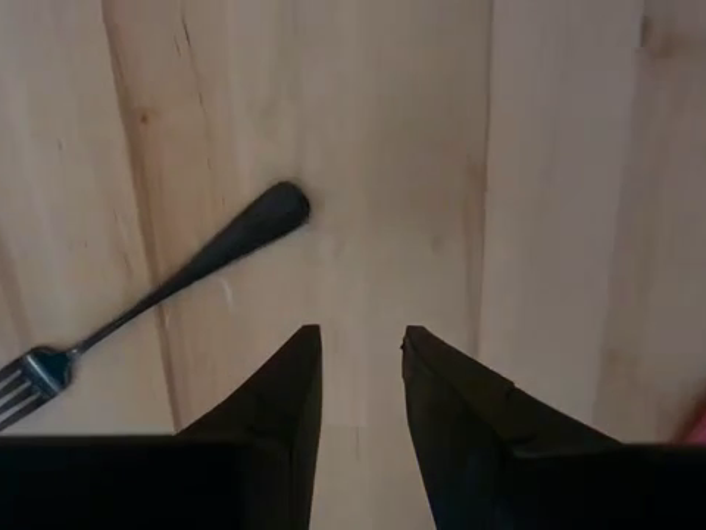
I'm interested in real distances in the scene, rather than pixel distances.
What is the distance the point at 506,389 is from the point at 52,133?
197 millimetres

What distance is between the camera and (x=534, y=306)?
192 millimetres

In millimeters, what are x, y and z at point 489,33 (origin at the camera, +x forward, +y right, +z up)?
(166, 46, 80)

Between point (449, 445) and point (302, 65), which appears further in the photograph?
point (302, 65)

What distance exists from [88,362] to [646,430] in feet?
0.81

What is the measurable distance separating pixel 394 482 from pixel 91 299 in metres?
0.16

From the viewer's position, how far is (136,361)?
213mm

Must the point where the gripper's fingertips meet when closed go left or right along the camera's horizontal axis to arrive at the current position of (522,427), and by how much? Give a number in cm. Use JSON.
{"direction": "right", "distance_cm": 1.8}

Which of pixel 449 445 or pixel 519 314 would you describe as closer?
pixel 449 445

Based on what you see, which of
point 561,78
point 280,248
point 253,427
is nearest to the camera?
point 253,427

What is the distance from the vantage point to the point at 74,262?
201 mm

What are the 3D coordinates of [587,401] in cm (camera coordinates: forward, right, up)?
(20.2, 9.7, -5.7)

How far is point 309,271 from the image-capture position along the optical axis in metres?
0.20

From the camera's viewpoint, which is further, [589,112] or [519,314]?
[519,314]

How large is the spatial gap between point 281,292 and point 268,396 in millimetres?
130

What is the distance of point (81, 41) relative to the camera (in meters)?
0.18

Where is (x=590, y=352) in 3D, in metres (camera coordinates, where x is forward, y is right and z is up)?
(0.196, 0.095, -0.035)

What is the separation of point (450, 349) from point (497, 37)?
0.405 feet

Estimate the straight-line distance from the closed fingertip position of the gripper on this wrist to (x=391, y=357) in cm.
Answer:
9.6

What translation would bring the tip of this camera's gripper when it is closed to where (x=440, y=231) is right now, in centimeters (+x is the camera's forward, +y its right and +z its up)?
(7.7, 2.9, 3.3)

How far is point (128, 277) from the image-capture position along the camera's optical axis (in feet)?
0.66

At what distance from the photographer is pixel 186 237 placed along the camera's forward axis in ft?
0.64

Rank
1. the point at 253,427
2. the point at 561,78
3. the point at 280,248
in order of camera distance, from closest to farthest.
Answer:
the point at 253,427 → the point at 561,78 → the point at 280,248

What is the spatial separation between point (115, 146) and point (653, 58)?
0.653ft

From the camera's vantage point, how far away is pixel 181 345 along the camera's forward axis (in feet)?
0.68

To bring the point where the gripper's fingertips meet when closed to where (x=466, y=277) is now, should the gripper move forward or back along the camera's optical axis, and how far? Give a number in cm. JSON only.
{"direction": "forward", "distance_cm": 8.1}

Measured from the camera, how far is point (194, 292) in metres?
0.20
